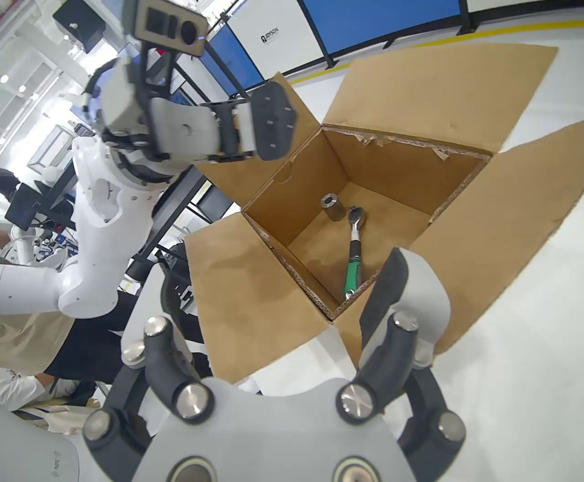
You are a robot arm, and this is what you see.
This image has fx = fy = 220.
**Question:** Who's closer to the camera, point (184, 397) or point (446, 259)? Answer in a sentence.
**Answer:** When point (184, 397) and point (446, 259) are compared by distance to the camera, the closer is point (184, 397).

**Question:** I need to know: is point (476, 39) over 70 cm from the camera? Answer yes or no.
**Answer:** yes

**Question:** what depth is point (462, 249) at
Report lengths in cm. Answer in a sentence.
**Answer:** The distance from the camera to point (462, 249) comes out to 18.8 cm.

**Question:** Distance from camera: which is greater, point (217, 198) or point (287, 310)? Answer in a sentence.
**Answer:** Comparing point (217, 198) with point (287, 310), the object at greater depth is point (217, 198).

**Question:** the depth at point (317, 220) in cm? Answer in a sentence.
**Answer:** The camera is separated from point (317, 220) by 53.4 cm.

